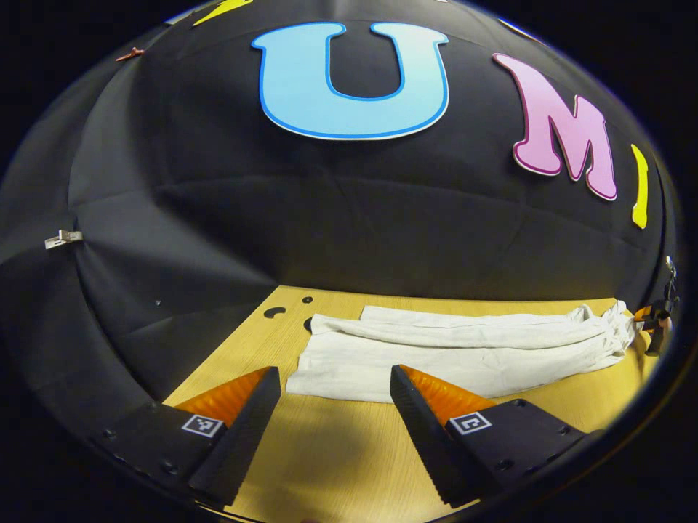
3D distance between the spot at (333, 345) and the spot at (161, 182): 49.5 cm.
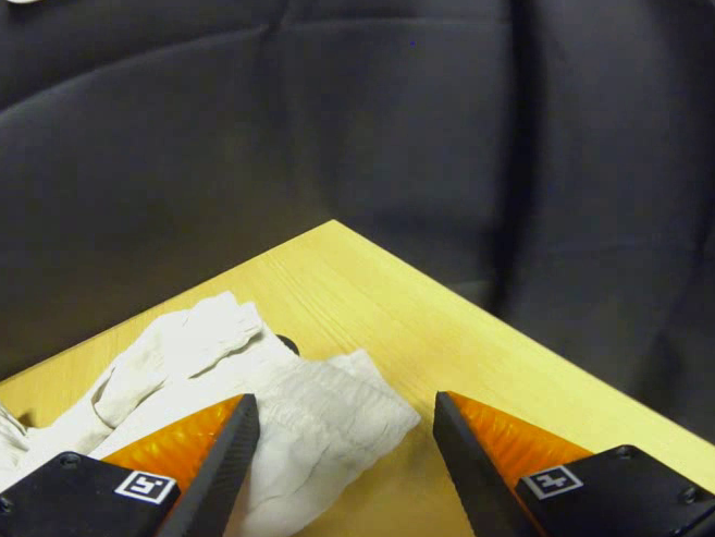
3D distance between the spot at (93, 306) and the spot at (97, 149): 17.9 cm.
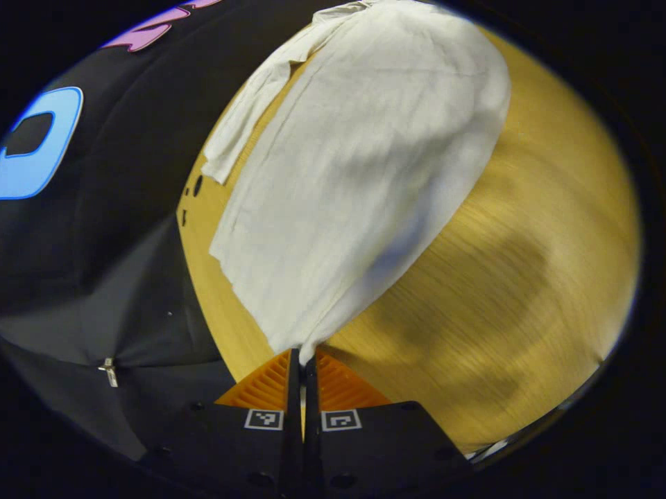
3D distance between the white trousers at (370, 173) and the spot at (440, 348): 13.4 cm.
